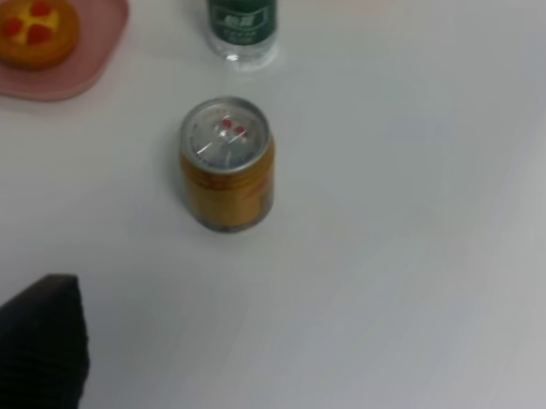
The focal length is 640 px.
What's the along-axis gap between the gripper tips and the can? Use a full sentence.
Depth-wise, along the approach, the can lies in front of the fingers by 29.9 centimetres.
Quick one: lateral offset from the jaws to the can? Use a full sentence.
The left/right gap between the gripper fingers and the can measures 6.2 centimetres to the left.
